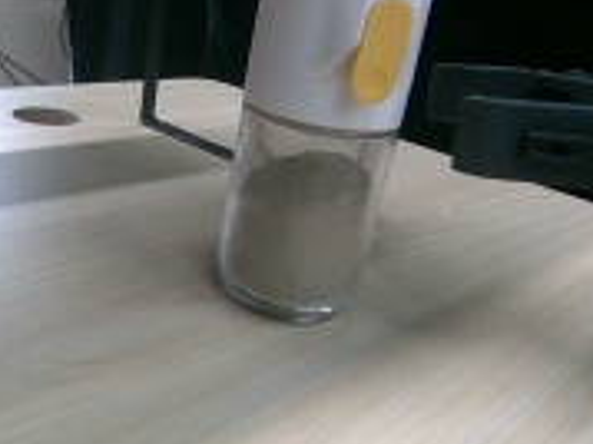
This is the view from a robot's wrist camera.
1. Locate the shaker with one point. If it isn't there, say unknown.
319,140
